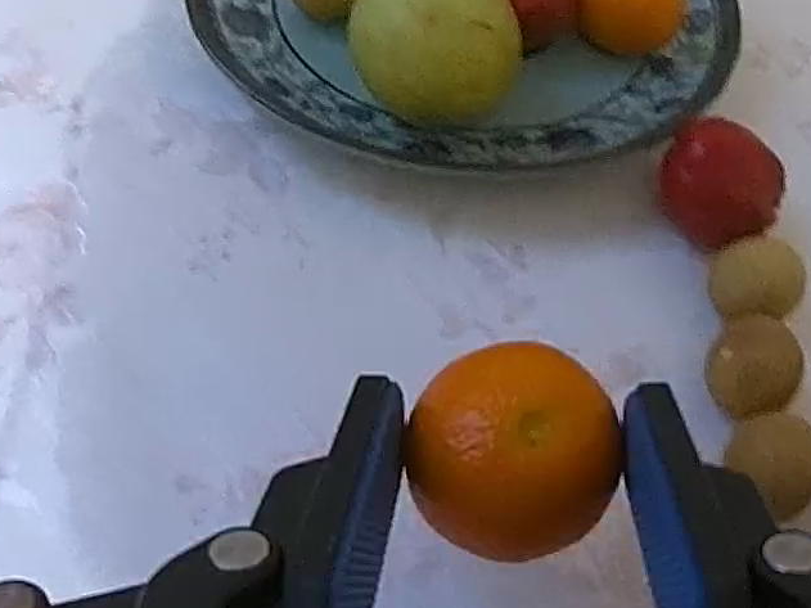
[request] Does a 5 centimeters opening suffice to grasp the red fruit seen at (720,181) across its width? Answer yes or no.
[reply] yes
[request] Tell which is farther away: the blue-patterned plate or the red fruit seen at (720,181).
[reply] the blue-patterned plate
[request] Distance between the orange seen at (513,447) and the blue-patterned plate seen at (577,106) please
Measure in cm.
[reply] 13.3 centimeters
